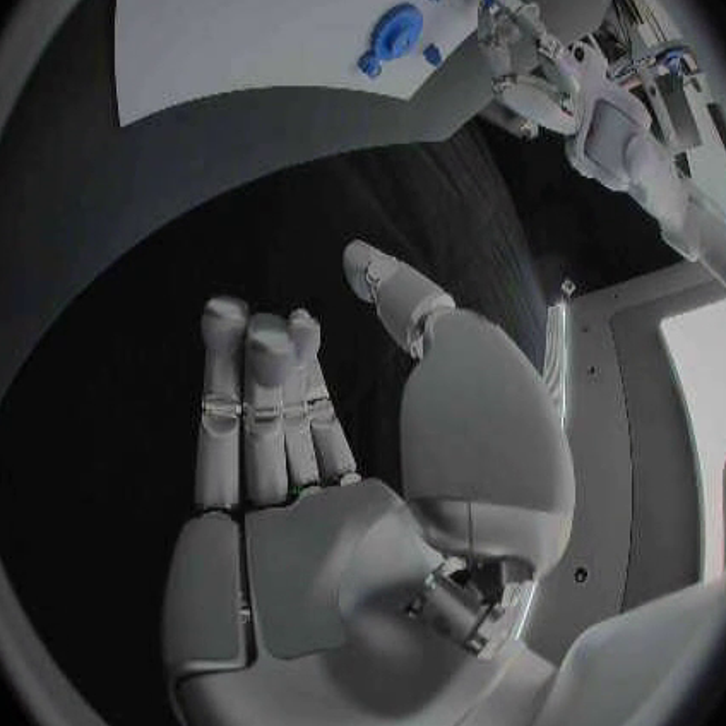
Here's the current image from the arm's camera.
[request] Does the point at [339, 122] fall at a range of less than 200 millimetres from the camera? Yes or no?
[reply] no
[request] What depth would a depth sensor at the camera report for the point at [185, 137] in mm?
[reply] It's about 124 millimetres away.
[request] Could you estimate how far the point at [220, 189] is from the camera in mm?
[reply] Somewhere near 220 millimetres.
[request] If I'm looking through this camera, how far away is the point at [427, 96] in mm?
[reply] It's roughly 313 millimetres from the lens.
